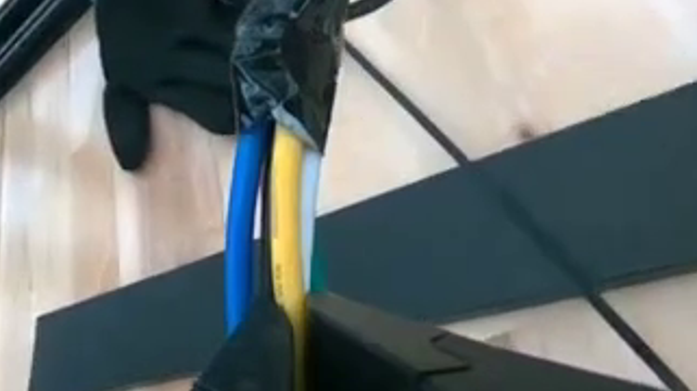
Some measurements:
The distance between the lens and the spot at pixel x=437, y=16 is 284 millimeters.
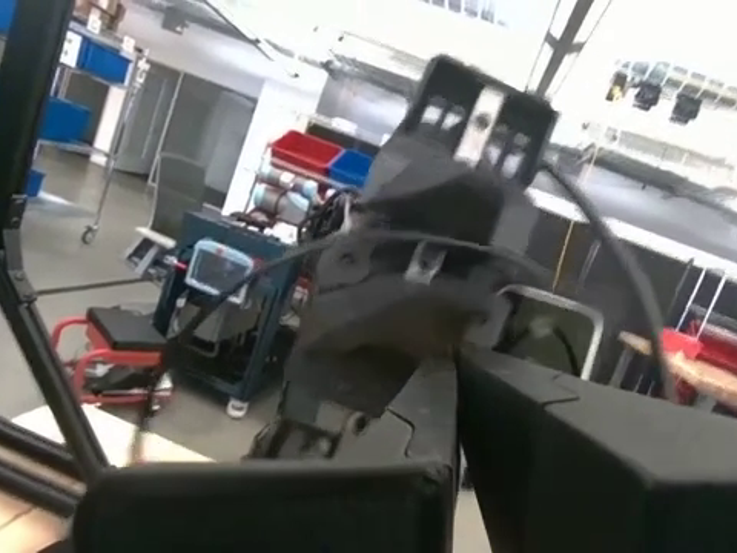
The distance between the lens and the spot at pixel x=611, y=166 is 4321 millimeters.
